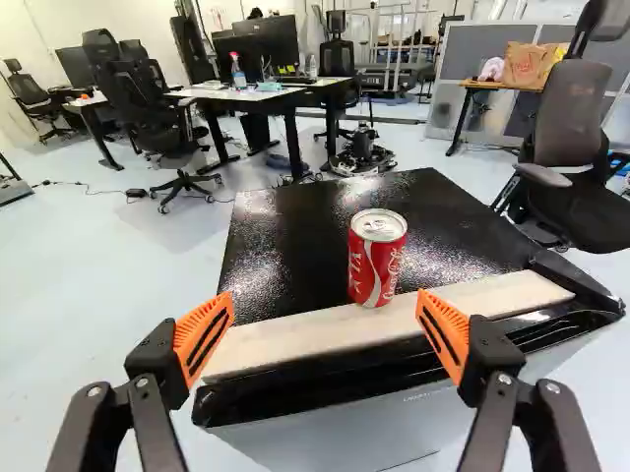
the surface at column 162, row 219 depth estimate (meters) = 1.9
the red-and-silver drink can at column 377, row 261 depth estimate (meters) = 0.2
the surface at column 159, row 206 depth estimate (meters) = 2.0
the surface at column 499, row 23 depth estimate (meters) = 2.2
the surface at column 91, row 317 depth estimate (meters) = 1.2
